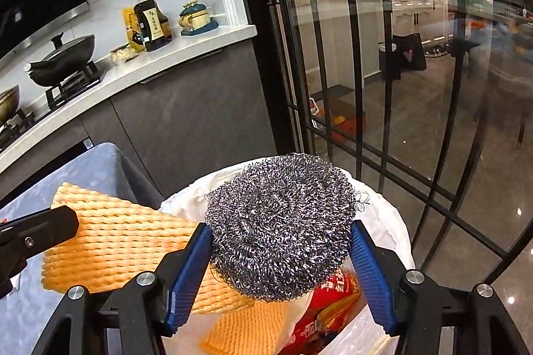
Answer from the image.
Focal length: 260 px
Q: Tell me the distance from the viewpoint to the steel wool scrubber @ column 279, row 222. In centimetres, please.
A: 11.1
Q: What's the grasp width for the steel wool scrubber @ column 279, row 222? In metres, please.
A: 0.064
